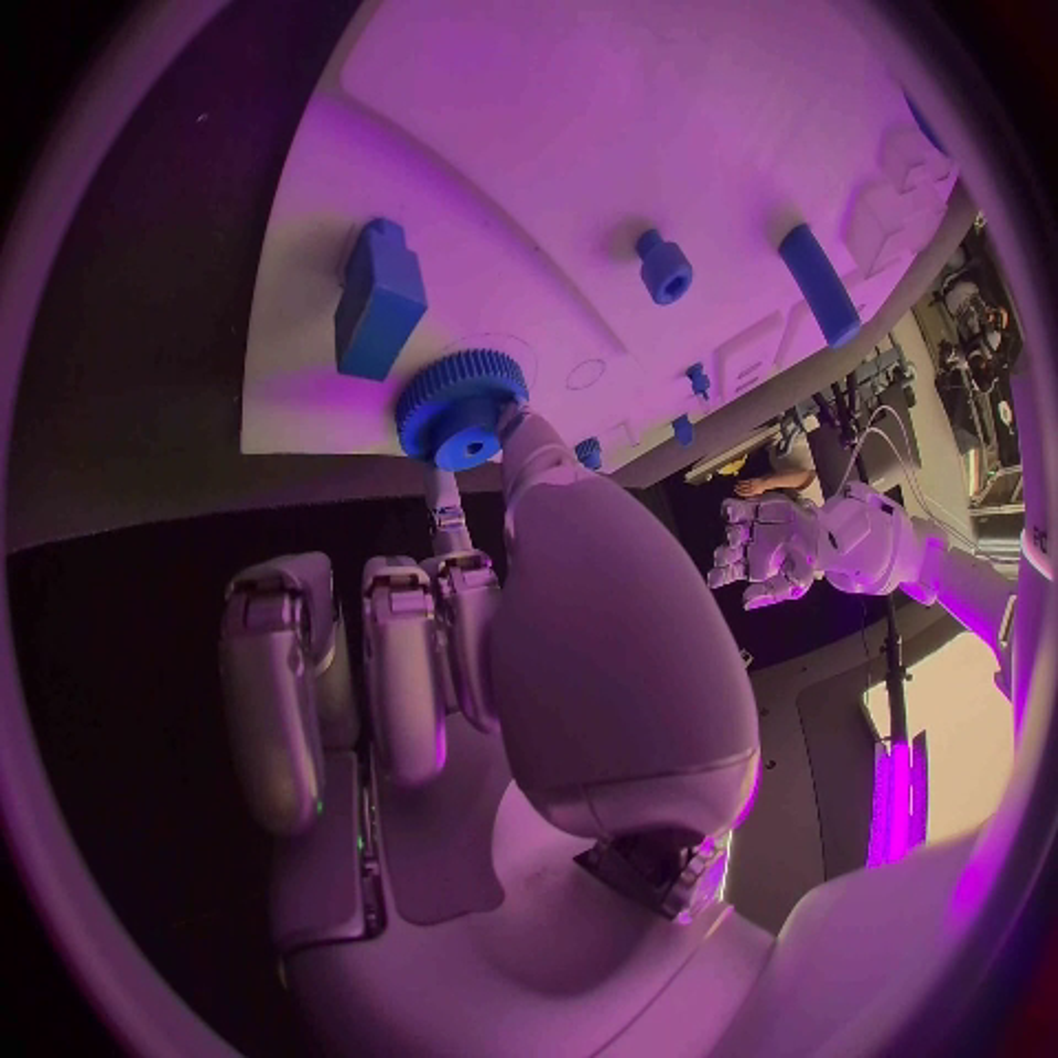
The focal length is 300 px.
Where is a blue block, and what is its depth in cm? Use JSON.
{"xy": [384, 298], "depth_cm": 4.7}
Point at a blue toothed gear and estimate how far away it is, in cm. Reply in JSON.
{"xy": [450, 413], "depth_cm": 11.7}
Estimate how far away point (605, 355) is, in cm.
13.8
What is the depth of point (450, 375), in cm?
10.3
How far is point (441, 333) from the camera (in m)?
0.092
